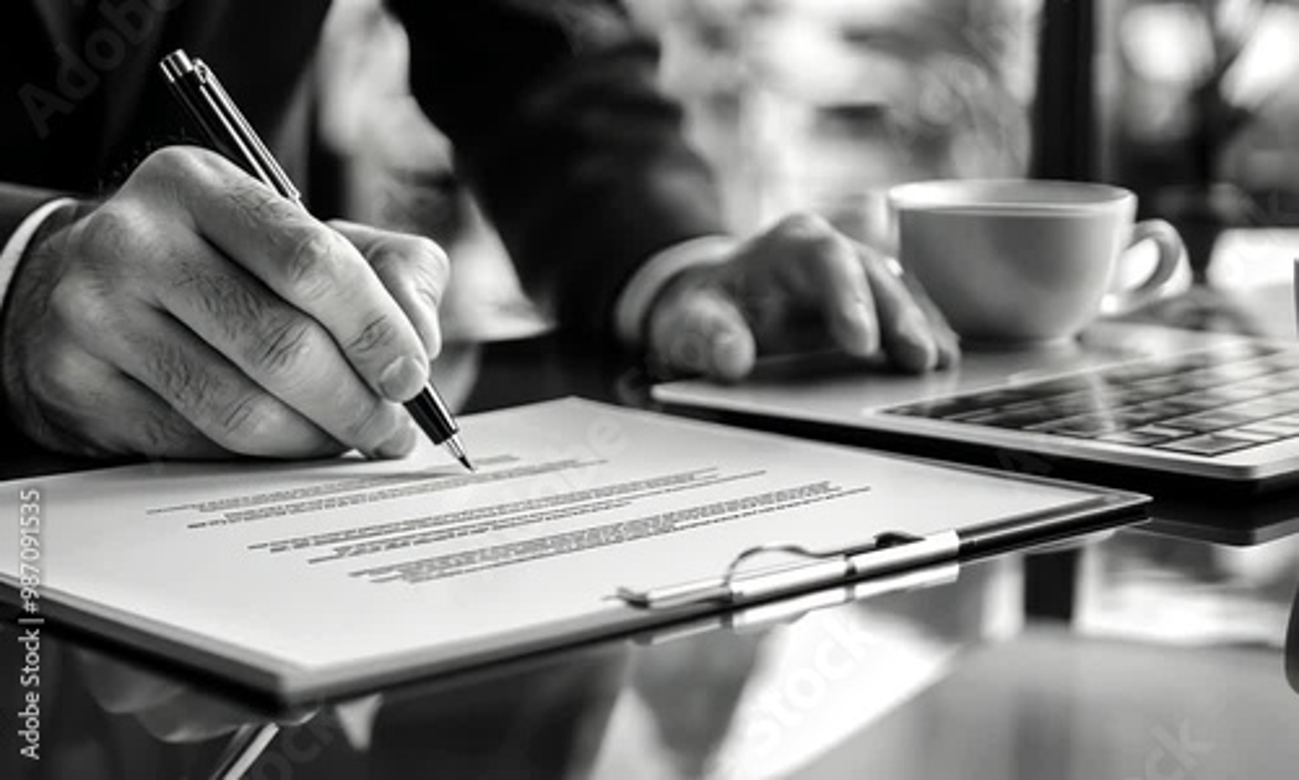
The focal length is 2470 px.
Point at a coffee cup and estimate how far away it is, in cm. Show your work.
Location: (1027, 256)
Edge pixels: (900, 245), (1178, 266)
Apparent size = √((1178 − 900)² + (266 − 245)²) = 279 px
Real size ≈ 10.6 cm
Distance = focal length × real size ÷ apparent size = 2470 × 10.6 ÷ 279 = 93.8 cm
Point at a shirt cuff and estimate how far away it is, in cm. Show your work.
Location: (661, 279)
Edge pixels: (614, 326), (728, 237)
Apparent size = √((728 − 614)² + (326 − 237)²) = 145 px
Real size ≈ 6.0 cm
Distance = focal length × real size ÷ apparent size = 2470 × 6.0 ÷ 145 = 102.2 cm
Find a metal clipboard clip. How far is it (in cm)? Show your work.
Location: (801, 570)
Edge pixels: (617, 596), (959, 542)
Apparent size = √((959 − 617)² + (596 − 542)²) = 346 px
Real size ≈ 9.0 cm
Distance = focal length × real size ÷ apparent size = 2470 × 9.0 ÷ 346 = 64.2 cm
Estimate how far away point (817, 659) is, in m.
0.598
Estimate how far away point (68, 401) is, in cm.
77.6
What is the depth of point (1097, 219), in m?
0.924
